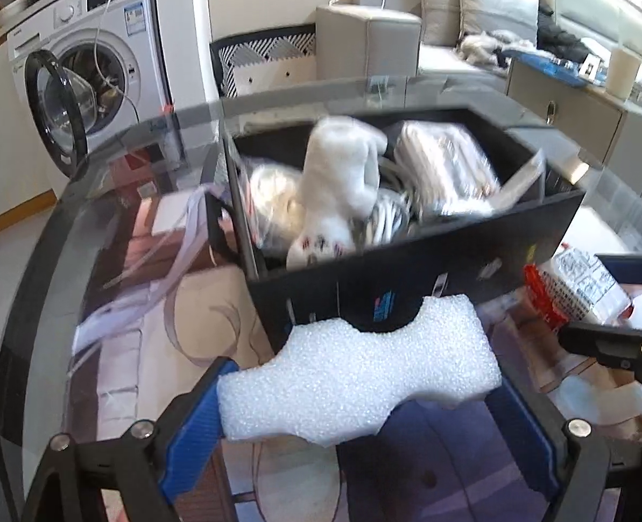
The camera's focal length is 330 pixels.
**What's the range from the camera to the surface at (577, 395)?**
0.129 m

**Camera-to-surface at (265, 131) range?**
0.197 m

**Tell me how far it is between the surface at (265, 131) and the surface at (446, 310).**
0.156 m

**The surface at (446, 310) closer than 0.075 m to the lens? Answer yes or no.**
no

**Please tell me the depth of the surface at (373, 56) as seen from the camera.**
0.866 m

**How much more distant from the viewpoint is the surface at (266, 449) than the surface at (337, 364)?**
0.036 m

